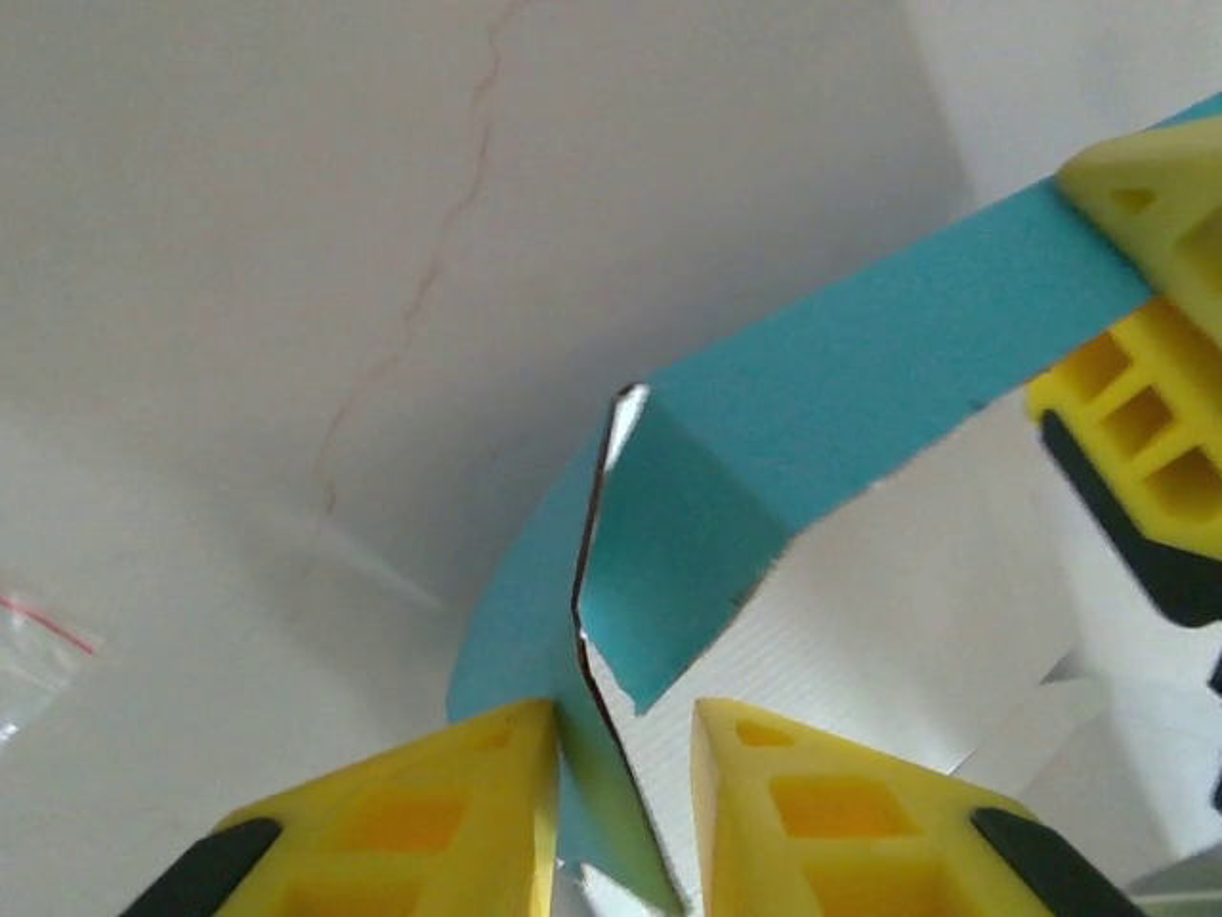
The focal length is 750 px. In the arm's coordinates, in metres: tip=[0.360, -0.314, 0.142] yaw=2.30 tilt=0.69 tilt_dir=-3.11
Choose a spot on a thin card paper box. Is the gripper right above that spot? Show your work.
Thin card paper box: at (821, 421)
Where the gripper would land: (414, 615)
Gap right in the image ≈ 0.015 m
Gap up in the image ≈ 0.039 m
Image right, in the arm's axes = (cos(yaw), sin(yaw)) = (cos(2.30), sin(2.30)) = (-0.666, 0.746)
Image up, in the arm's axes = (-sin(yaw), cos(yaw)) = (-0.746, -0.666)
Move = gap right * image right + gap up * image up = 0.015 * (-0.666, 0.746) + 0.039 * (-0.746, -0.666) = (-0.039, -0.015) m
Target = tip + move = (0.360, -0.314) + (-0.039, -0.015) = (0.321, -0.329) m
Length of the move = sqrt((-0.039)^2 + (-0.015)^2) = 0.042 m
Lined up (within 0.02 m)? 0.042 >= 0.02, so no
